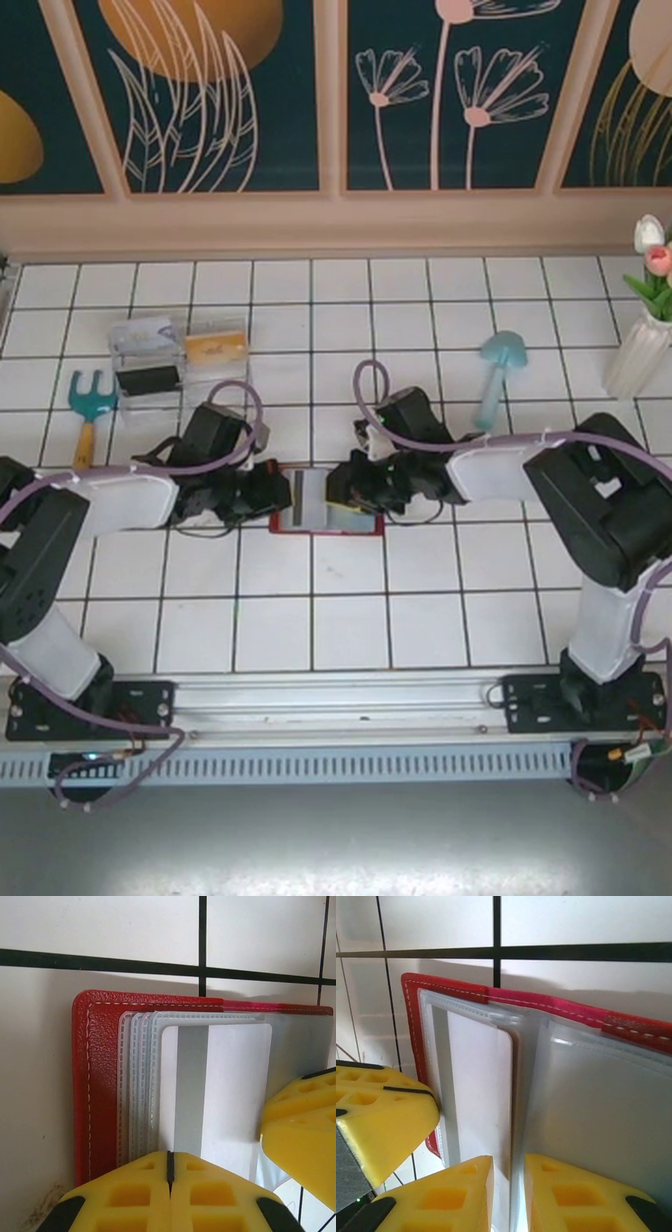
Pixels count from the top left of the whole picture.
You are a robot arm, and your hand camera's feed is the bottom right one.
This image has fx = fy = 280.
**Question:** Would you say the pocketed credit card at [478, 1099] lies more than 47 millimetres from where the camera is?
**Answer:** yes

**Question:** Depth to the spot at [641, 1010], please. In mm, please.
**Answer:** Around 62 millimetres.

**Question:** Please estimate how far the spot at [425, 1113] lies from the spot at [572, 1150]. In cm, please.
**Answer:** 6.9 centimetres

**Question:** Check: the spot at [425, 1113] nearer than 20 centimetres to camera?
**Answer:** yes

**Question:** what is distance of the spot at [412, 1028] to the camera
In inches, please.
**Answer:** Roughly 5.3 inches.

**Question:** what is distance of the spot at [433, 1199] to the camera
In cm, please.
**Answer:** 7.0 centimetres from the camera.

